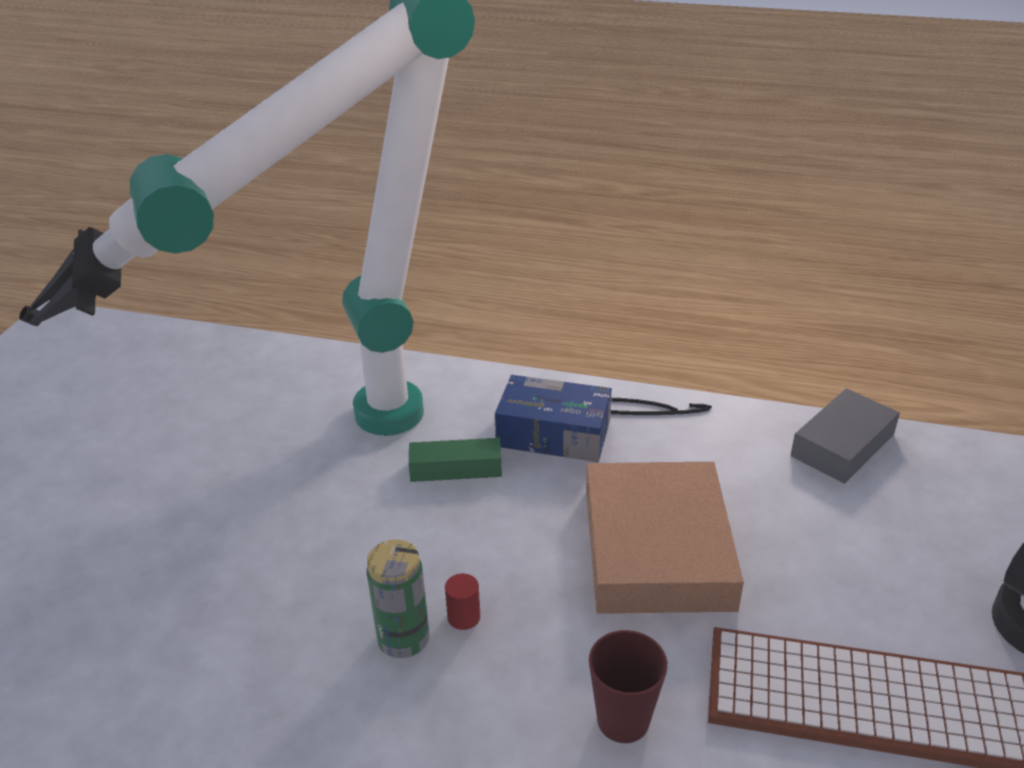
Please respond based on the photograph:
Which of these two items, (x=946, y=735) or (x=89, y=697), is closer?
(x=946, y=735)

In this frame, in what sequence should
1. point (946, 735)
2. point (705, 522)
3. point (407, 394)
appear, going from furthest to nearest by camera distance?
point (407, 394), point (705, 522), point (946, 735)

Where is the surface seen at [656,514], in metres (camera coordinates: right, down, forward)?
(0.190, 0.172, 1.308)

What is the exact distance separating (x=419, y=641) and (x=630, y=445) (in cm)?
47.9

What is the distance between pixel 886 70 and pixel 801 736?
4.046m

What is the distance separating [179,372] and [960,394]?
1953 mm

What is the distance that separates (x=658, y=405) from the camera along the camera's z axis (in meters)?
1.573

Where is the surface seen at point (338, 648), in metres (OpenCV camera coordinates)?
(-0.212, 0.323, 1.213)

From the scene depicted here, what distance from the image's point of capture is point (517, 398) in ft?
4.902

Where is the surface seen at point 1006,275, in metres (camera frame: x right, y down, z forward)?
(1.517, -0.333, 3.050)

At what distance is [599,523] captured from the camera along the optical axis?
129.6cm

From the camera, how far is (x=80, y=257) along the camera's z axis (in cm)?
118.5

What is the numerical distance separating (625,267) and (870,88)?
1894mm

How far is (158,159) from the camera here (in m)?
1.145

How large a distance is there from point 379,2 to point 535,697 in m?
4.985

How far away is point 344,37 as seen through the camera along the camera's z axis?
4.971m

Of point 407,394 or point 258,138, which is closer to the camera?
point 258,138

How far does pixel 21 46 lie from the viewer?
4.957 meters

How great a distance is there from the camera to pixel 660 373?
8.807ft

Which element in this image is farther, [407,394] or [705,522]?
[407,394]

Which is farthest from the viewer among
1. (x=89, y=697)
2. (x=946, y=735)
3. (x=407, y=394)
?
(x=407, y=394)

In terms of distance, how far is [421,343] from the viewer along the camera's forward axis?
9.250 ft

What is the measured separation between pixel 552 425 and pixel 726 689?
46.7cm
